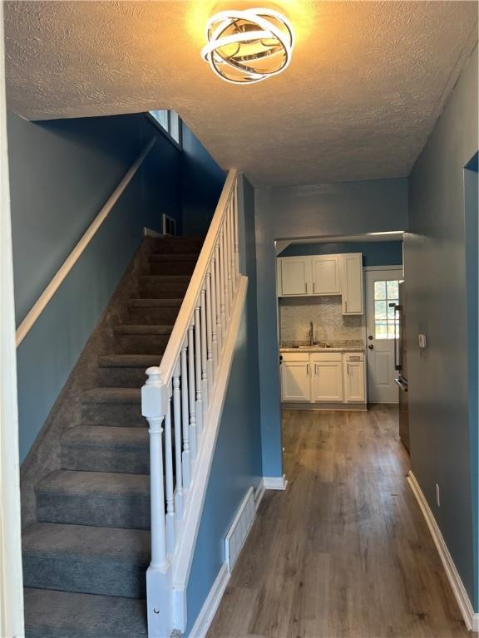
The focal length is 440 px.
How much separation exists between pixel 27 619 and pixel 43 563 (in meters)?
0.24

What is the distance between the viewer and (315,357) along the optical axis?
6.61 meters

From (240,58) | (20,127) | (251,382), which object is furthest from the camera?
(251,382)

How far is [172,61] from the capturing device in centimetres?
180

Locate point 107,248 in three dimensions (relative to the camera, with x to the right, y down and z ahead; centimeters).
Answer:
(-103, -55, 341)

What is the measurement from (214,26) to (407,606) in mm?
2730

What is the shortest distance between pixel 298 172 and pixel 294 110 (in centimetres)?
108

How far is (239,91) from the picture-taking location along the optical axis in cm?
206

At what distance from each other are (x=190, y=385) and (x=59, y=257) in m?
1.33

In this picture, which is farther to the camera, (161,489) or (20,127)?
(20,127)

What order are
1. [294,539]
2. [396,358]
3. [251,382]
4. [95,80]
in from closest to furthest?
[95,80], [294,539], [251,382], [396,358]

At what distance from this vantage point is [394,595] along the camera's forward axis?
7.55ft

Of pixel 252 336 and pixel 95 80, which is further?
pixel 252 336

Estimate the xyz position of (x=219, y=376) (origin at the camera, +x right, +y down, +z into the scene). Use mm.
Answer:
(-112, 331, 2496)

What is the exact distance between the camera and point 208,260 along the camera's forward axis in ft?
7.79

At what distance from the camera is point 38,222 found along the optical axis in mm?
2576

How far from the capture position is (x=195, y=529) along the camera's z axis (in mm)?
1921

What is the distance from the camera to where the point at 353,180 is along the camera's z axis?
11.8ft

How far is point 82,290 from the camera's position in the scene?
2.99 m

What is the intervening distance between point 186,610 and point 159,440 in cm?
75

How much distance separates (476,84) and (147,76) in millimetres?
1356

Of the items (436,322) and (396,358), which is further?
(396,358)

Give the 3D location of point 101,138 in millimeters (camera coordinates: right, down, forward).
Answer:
(-1058, -1382, 3332)
